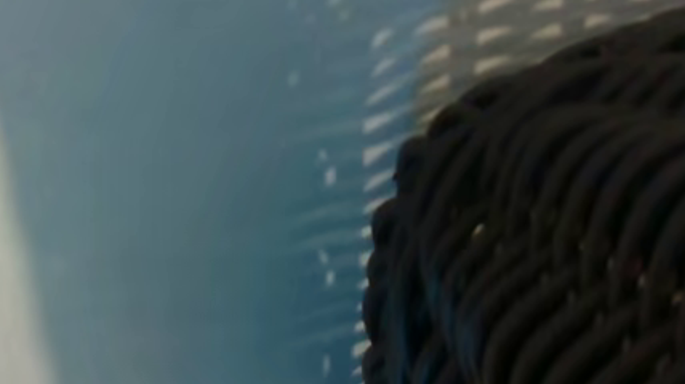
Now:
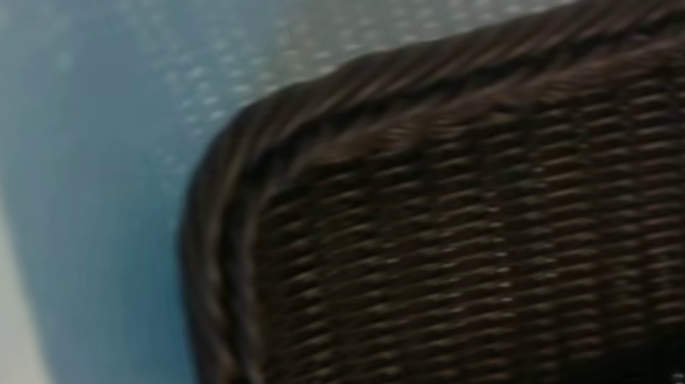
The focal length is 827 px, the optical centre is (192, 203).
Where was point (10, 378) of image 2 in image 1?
out of view
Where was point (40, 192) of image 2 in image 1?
[44, 144]
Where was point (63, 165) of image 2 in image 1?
[88, 100]
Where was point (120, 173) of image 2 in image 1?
[182, 115]
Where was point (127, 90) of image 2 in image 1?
out of view
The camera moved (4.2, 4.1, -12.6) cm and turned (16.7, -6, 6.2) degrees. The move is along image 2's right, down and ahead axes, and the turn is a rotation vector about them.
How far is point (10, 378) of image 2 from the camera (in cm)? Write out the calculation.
Same point in image 1: out of view, so can't triangulate
Depth ≈ 29.6 cm
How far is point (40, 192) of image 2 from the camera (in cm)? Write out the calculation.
Same point in image 1: (44, 144)
Lens distortion: small
With the camera's turn undone = (44, 144) rotated by (-16.7, 6, -6.2) degrees = (138, 399)
Shift in y = 399 - 192 = 207 px
Pixels from centre = 399 - 203 = 196 px
Depth = (focal length * move down - pixels from centre * move ahead) / shift = (827 * 4.1 - 196 * (-12.6)) / 207 = (3390.7 - (-2469.6)) / 207 = 5860.3 / 207 = 28.3 cm
